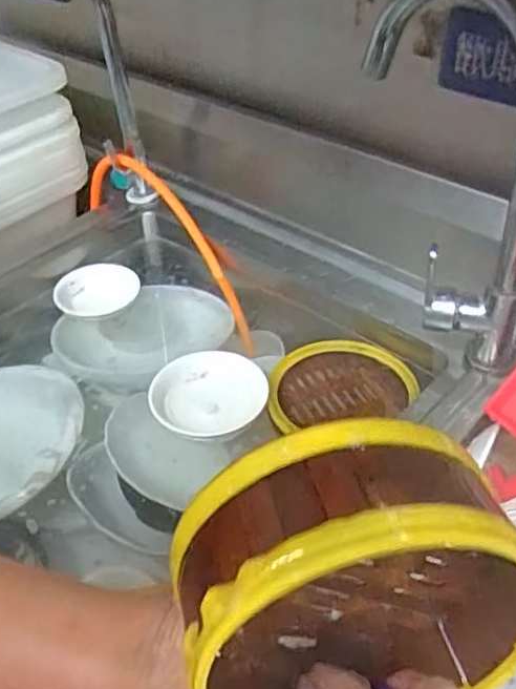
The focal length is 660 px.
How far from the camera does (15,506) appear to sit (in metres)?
0.644

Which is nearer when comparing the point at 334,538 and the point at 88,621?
the point at 334,538

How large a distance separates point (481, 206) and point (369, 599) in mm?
489

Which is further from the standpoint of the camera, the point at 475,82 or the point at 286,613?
the point at 475,82

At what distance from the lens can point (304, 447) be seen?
281 millimetres

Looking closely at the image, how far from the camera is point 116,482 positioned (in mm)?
676

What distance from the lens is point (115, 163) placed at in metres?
0.915

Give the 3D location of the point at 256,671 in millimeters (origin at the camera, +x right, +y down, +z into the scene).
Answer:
(-1, 174, 340)

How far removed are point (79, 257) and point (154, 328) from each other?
0.500ft

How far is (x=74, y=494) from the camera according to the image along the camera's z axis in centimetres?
65.6

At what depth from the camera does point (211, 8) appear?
1104 millimetres

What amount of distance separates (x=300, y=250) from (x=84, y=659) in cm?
59.8

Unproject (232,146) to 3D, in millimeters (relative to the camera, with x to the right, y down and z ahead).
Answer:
(-36, -273, 928)

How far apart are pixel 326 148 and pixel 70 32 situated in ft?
1.675

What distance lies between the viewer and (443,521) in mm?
249

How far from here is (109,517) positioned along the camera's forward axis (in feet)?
2.195

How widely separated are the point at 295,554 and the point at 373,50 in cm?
53.0

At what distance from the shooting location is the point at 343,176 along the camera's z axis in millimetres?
851

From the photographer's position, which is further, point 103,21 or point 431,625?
point 103,21

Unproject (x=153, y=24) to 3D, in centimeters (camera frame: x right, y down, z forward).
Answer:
(-18.6, -56.5, 119.6)

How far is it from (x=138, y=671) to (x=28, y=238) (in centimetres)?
70.9

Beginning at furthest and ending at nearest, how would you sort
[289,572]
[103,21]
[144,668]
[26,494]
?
[103,21]
[26,494]
[144,668]
[289,572]

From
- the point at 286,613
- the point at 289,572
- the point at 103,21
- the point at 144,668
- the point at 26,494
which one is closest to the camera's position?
the point at 289,572
